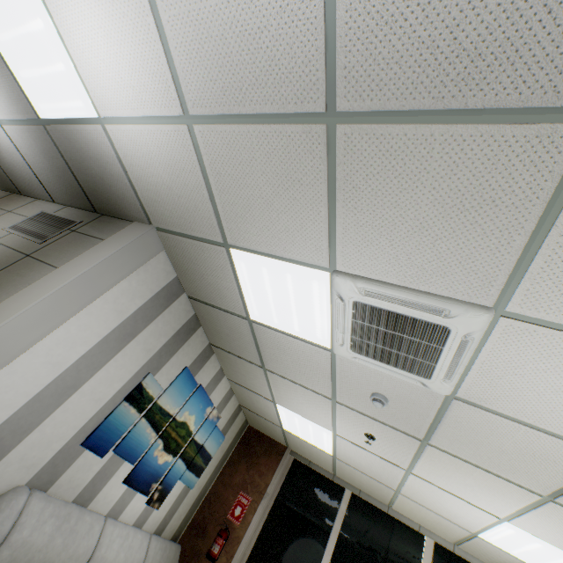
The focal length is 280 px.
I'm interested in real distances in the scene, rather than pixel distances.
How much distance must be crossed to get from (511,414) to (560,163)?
1.84m

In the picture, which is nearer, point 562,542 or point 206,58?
point 206,58

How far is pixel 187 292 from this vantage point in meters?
3.52

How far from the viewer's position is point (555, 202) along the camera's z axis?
3.91 feet

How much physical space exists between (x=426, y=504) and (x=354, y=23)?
5360mm

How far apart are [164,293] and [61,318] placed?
3.49ft

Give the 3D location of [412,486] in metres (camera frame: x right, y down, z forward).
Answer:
(1.78, 2.80, 3.83)

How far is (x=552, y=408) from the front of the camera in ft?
6.07

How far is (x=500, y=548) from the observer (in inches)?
145

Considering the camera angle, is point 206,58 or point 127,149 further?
point 127,149

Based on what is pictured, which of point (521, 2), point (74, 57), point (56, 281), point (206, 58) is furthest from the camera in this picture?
point (56, 281)

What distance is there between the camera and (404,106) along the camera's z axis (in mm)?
1230

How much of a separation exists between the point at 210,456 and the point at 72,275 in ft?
13.8

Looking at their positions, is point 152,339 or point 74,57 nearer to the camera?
point 74,57

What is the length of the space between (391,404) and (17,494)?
3.37 meters

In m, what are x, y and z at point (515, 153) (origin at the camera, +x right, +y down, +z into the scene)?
(0.95, -0.52, 1.14)

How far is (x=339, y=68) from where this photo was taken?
4.14ft

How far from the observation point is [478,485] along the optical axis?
2926 millimetres

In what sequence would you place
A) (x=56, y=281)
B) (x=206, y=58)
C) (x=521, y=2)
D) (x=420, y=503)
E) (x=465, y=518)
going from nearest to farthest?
(x=521, y=2)
(x=206, y=58)
(x=56, y=281)
(x=465, y=518)
(x=420, y=503)

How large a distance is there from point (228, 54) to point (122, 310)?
246 cm

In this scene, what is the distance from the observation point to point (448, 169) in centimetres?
130

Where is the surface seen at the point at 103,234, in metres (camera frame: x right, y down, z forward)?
(-1.89, -0.50, 2.99)

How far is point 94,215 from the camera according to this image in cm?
338
